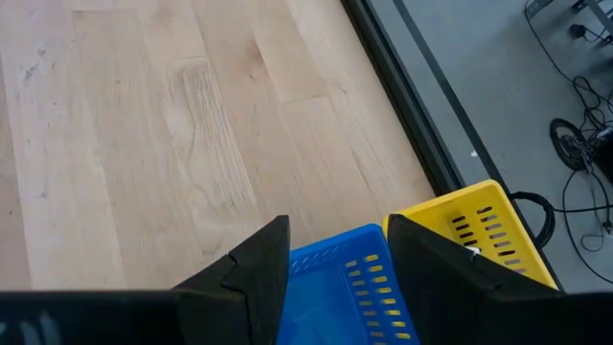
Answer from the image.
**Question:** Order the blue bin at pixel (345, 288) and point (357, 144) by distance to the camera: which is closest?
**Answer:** The blue bin at pixel (345, 288).

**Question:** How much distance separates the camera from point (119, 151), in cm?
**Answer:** ~21.7 cm.

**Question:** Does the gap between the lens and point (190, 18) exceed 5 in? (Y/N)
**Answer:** Y.

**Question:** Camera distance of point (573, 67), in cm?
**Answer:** ~199.9 cm.

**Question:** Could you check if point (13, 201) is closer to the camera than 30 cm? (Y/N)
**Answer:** Y.

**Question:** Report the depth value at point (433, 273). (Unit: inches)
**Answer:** ~2.9 in.

